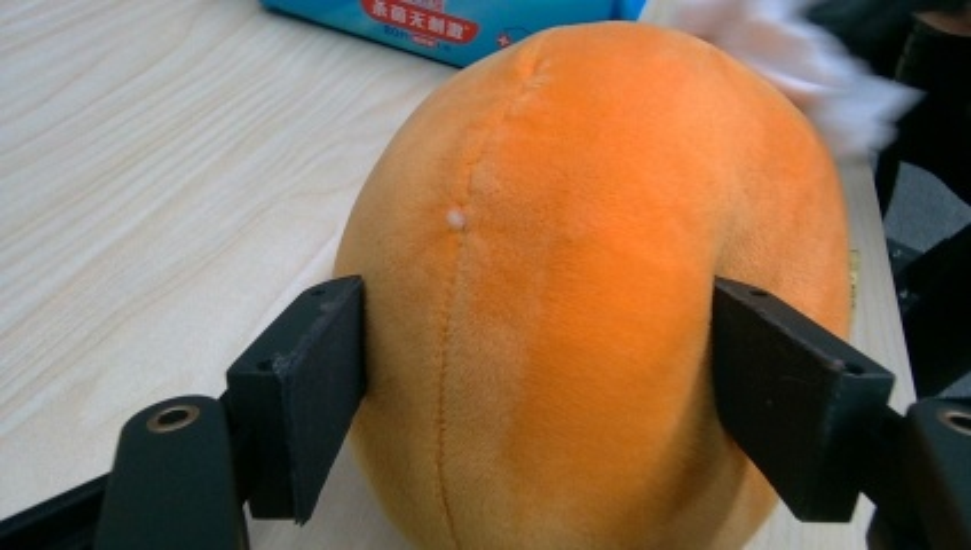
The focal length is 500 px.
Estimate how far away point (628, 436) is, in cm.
7.6
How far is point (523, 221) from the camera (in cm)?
7.9
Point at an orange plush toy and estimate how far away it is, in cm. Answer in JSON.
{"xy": [605, 173], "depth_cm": 7.9}
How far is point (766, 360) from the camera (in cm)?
7.3
